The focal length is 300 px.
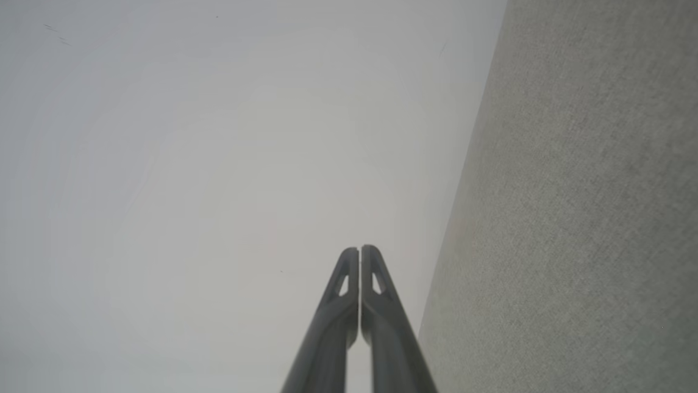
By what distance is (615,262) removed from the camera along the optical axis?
0.481ft

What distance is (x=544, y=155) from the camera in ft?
0.680

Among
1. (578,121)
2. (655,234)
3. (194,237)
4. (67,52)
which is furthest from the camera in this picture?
(194,237)

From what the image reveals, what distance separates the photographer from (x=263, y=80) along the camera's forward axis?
492 mm

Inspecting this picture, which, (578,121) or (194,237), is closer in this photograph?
(578,121)

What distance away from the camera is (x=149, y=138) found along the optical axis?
517 millimetres

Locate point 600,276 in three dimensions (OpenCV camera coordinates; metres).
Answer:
(0.136, 0.043, 0.155)

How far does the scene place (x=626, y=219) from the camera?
0.141 metres

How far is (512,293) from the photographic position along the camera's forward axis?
0.793 ft

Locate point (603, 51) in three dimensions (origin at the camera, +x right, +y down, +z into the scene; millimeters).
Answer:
(139, -80, 158)

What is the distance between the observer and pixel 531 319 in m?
0.215

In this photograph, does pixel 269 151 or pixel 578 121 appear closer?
pixel 578 121

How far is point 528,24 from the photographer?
0.793 feet

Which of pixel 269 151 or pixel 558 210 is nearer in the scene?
pixel 558 210

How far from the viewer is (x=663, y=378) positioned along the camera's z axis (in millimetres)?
121

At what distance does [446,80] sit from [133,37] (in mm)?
497

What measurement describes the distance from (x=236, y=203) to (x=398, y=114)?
345mm

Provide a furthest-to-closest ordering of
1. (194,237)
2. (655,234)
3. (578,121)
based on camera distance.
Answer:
1. (194,237)
2. (578,121)
3. (655,234)

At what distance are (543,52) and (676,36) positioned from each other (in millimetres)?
105

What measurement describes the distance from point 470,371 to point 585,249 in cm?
22.8

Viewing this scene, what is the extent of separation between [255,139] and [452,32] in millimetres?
374

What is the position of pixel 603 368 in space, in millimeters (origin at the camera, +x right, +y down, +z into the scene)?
(138, 93, 152)

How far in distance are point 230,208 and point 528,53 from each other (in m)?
0.529
